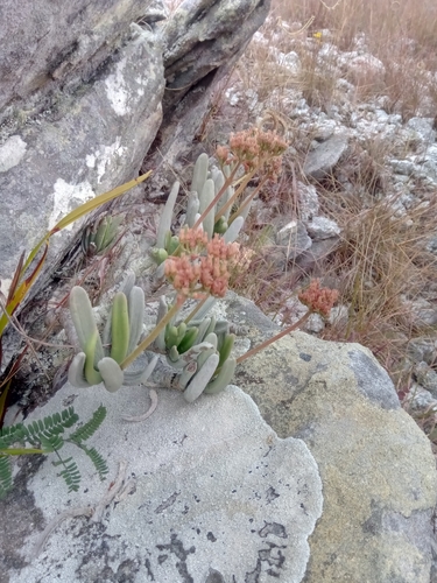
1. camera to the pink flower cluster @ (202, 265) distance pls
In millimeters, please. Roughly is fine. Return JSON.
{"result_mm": 523}
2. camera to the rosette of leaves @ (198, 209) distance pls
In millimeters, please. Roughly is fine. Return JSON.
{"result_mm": 793}
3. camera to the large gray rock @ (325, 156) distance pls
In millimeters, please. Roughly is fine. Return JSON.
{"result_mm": 1229}
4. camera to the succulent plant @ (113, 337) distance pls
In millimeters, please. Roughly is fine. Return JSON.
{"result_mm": 593}
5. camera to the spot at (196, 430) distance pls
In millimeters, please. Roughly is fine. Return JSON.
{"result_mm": 625}
